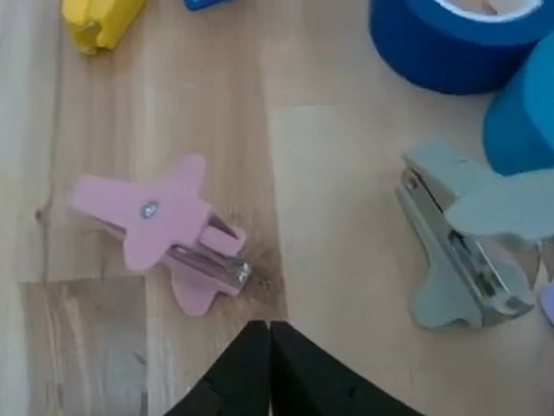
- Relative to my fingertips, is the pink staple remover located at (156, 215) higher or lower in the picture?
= higher
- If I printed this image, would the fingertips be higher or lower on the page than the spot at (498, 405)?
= higher
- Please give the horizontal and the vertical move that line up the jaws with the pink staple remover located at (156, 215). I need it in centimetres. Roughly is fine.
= left: 3 and up: 3
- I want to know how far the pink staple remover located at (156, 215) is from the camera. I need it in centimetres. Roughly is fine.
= 12
